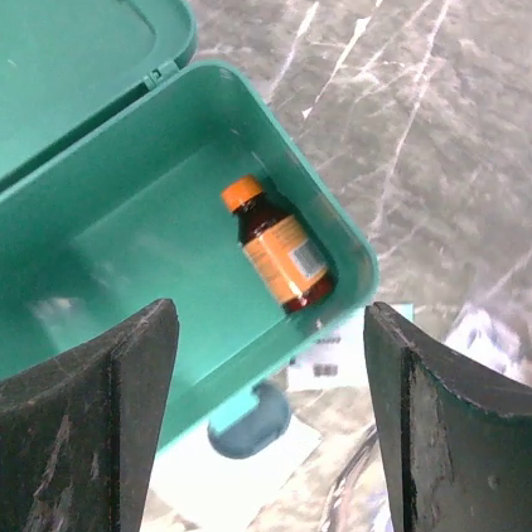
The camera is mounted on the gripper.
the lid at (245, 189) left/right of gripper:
left
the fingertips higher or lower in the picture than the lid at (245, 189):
lower
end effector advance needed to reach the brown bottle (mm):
125
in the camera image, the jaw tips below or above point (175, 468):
above
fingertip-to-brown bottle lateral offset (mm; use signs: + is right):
3
